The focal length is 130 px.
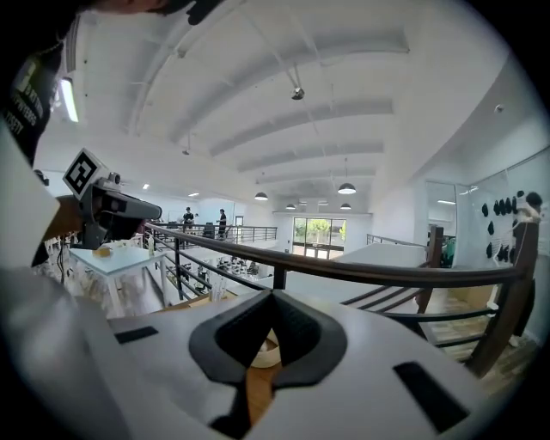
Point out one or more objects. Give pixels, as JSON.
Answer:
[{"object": "pale round lid", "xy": [260, 351]}]

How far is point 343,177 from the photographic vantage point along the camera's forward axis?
4728 millimetres

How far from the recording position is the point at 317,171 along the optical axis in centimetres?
498.6

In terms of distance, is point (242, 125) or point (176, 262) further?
point (242, 125)

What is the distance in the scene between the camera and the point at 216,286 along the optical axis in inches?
21.01

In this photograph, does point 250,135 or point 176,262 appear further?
point 250,135

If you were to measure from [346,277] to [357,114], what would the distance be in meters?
3.312

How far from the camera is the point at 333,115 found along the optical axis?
2276 millimetres

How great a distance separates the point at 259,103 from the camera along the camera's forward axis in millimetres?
2188

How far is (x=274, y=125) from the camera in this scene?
2891 millimetres

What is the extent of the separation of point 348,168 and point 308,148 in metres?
1.907

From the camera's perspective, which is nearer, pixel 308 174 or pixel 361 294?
pixel 361 294

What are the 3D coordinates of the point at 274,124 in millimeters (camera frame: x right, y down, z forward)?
(-20, -2478, 2860)

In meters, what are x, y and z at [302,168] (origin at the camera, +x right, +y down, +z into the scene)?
(1.091, -2.114, 4.872)

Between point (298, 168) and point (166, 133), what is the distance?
4.703 meters

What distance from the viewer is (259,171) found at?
17.187 ft

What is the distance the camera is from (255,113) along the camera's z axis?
2.494 meters

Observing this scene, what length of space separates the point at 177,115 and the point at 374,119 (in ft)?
15.161
